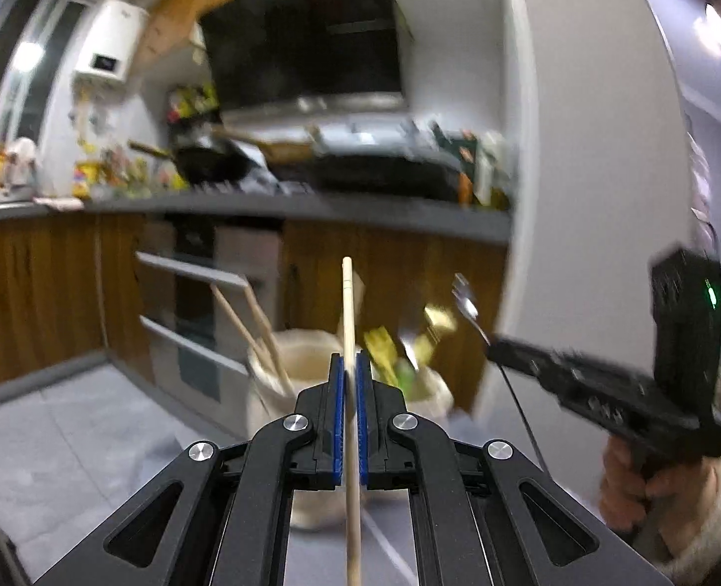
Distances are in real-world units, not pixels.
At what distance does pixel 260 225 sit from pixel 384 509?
1.894 feet

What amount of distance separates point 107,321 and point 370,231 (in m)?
1.301

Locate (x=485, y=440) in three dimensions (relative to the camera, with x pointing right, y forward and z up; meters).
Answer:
(0.167, 0.351, -0.196)

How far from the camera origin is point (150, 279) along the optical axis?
0.823 meters

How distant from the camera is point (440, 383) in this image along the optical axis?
267mm

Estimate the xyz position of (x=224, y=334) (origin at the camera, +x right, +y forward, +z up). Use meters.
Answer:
(-0.345, 0.723, -0.106)

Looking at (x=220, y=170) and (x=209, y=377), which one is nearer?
(x=209, y=377)

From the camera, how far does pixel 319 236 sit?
57.9cm

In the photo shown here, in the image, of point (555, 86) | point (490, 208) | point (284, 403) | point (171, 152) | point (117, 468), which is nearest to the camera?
point (284, 403)

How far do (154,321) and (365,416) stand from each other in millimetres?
1019

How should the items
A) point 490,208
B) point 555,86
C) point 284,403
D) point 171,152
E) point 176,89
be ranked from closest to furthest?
point 284,403 → point 555,86 → point 490,208 → point 171,152 → point 176,89

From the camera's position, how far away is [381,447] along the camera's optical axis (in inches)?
3.15

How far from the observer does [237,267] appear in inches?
26.29

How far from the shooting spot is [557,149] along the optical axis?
31.1 centimetres

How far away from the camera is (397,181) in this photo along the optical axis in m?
0.488

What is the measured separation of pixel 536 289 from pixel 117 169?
1861mm

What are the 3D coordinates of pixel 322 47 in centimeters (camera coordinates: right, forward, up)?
(-13.1, 85.0, 89.4)

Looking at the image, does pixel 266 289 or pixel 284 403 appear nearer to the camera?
pixel 284 403

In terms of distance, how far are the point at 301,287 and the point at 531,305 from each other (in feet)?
1.410

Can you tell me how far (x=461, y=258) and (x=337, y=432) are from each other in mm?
453

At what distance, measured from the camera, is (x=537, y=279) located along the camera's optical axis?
0.354m

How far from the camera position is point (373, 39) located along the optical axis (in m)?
0.778

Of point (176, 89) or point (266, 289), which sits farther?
point (176, 89)
